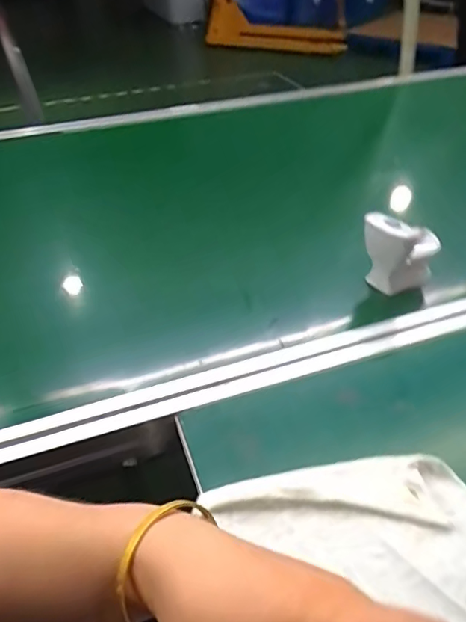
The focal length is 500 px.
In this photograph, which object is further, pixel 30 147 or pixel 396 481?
pixel 30 147

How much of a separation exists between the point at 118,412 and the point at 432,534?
0.297 metres

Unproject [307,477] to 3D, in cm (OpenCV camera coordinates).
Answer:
(6.3, 14.1, 43.1)

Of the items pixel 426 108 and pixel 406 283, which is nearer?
pixel 406 283

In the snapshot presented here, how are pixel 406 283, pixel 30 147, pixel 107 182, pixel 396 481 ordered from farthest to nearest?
pixel 107 182 → pixel 30 147 → pixel 406 283 → pixel 396 481

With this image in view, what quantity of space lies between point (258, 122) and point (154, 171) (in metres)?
0.270

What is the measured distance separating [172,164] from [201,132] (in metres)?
0.099

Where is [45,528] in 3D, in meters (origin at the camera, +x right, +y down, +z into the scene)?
(-0.102, 0.118, 0.274)

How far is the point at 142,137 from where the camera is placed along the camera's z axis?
43.25 inches

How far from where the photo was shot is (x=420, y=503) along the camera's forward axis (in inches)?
16.29

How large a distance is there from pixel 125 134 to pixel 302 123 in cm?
41.4

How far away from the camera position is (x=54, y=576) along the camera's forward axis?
26.8 cm

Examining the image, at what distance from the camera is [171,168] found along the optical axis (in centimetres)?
117.1

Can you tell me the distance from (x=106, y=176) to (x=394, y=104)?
29.54 inches

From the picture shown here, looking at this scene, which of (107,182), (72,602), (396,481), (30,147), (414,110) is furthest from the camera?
(414,110)

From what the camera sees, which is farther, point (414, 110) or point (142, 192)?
point (414, 110)

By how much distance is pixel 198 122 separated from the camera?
1.120 m

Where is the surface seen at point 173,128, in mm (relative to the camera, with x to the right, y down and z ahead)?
(-133, -408, 1111)

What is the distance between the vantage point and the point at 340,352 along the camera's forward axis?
0.555 m

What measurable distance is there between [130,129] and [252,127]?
0.932 feet

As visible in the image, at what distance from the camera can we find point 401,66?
1305 millimetres

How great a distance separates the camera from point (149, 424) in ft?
1.594

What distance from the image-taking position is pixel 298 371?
1.754ft
